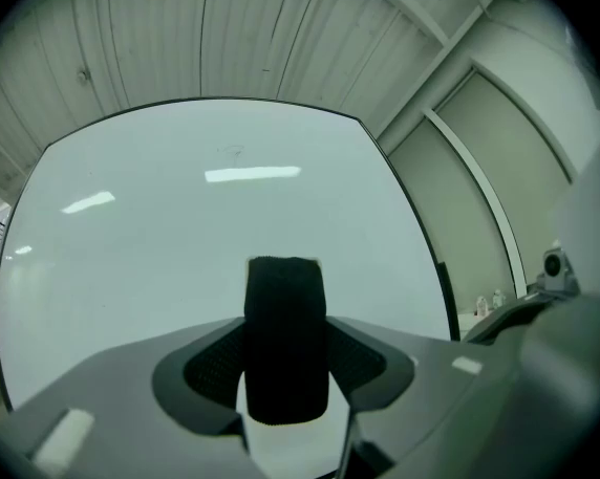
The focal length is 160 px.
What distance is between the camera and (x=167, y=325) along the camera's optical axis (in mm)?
132

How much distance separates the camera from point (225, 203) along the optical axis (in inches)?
8.13

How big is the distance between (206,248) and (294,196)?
15.3cm

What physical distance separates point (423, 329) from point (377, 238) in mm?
208

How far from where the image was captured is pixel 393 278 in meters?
0.26

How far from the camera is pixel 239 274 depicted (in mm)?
183

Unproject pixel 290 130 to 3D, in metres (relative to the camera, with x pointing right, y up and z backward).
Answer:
(-0.019, 0.240, -0.309)

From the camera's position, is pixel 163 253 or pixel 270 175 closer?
pixel 163 253

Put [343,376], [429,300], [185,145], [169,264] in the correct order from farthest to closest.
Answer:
[429,300]
[185,145]
[169,264]
[343,376]

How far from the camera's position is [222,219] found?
0.20 metres

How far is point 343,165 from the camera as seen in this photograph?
322mm

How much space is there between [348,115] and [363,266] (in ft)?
1.57

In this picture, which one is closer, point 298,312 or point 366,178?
point 298,312

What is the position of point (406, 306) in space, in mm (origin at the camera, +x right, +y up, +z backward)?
(197, -121, -250)

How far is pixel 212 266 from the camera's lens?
174 millimetres

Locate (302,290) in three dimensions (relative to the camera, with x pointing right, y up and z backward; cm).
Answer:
(0.2, -3.2, -9.5)

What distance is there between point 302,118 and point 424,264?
0.45m

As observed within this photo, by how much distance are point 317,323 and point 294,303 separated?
0.065 feet

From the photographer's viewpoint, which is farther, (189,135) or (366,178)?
(366,178)

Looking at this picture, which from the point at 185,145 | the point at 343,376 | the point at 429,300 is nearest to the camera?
the point at 343,376

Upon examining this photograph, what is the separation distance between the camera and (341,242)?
9.81 inches

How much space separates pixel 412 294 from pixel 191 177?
0.44 metres

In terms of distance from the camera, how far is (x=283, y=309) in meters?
0.09
